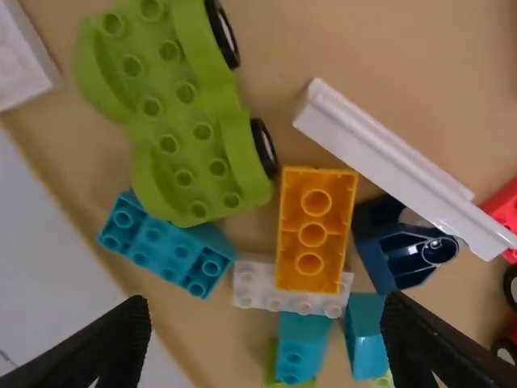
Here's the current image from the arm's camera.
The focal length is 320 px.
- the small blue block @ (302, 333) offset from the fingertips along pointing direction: 49 millimetres
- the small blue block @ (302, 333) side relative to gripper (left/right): right
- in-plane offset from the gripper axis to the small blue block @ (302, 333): right by 19 millimetres, down by 67 millimetres
